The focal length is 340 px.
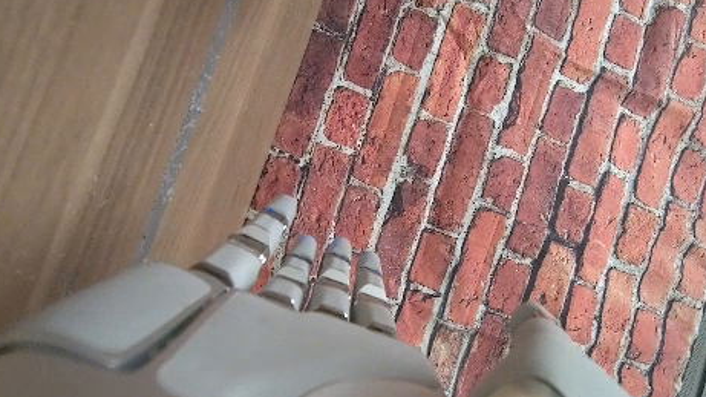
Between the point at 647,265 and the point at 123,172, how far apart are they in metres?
0.76

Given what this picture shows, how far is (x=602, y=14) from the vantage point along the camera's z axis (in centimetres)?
58.5

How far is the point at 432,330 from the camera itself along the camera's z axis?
1.796ft

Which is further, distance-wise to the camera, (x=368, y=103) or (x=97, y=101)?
(x=368, y=103)

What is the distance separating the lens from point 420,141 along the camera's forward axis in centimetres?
55.9

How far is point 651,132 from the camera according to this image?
0.58 m

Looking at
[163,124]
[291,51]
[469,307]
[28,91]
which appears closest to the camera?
[28,91]

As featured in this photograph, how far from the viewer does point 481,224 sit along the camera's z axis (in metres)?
0.55

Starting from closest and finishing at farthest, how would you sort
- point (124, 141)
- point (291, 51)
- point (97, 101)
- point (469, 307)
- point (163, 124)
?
1. point (97, 101)
2. point (124, 141)
3. point (163, 124)
4. point (291, 51)
5. point (469, 307)

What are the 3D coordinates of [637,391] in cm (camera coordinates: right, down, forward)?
(50.8, 31.8, 54.5)

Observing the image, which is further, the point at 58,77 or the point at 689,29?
the point at 689,29

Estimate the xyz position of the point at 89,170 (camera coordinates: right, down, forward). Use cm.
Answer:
(-13.4, -1.2, 18.7)

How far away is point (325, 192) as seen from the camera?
1.763 ft

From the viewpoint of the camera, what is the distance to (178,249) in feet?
1.06

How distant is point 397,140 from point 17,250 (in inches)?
18.36

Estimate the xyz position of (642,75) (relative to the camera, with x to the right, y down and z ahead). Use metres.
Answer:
(0.505, -0.196, 0.575)

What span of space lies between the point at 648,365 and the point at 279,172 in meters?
0.71

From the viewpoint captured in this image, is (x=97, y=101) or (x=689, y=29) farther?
(x=689, y=29)

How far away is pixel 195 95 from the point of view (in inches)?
10.53

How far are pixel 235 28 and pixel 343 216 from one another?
0.30 m

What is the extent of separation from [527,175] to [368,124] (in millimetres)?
278

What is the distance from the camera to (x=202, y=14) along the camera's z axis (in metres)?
0.25

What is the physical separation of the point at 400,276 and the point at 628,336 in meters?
0.42
